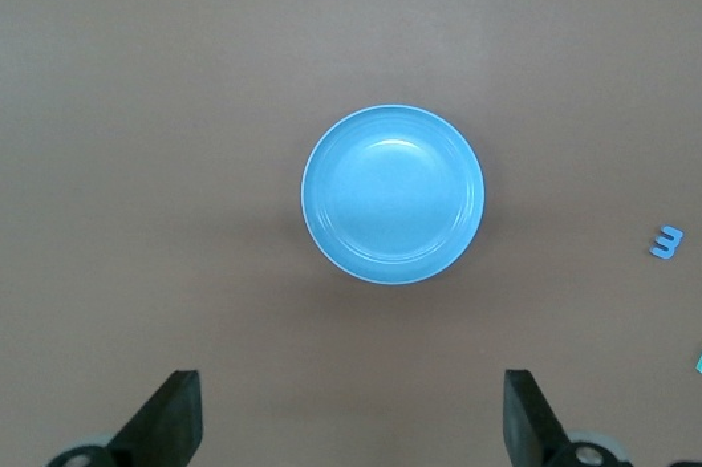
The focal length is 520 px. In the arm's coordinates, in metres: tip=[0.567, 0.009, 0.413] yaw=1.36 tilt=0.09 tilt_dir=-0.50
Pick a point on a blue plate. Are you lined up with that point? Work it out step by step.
Blue plate: pixel (392, 178)
Where the gripper would land: (386, 178)
Gap right in the image ≈ 0.006 m
Gap up in the image ≈ 0.000 m
Image right, in the arm's axes = (cos(yaw), sin(yaw)) = (cos(1.36), sin(1.36)) = (0.209, 0.978)
Image up, in the arm's axes = (-sin(yaw), cos(yaw)) = (-0.978, 0.209)
Move = gap right * image right + gap up * image up = 0.006 * (0.209, 0.978) + 0.000 * (-0.978, 0.209) = (0.001, 0.006) m
New position = tip + move = (0.567, 0.009) + (0.001, 0.006) = (0.568, 0.015) m
Distance to move = sqrt(0.001^2 + 0.006^2) = 0.006 m
Lined up (within 0.02 m)? 0.006 < 0.02, so yes
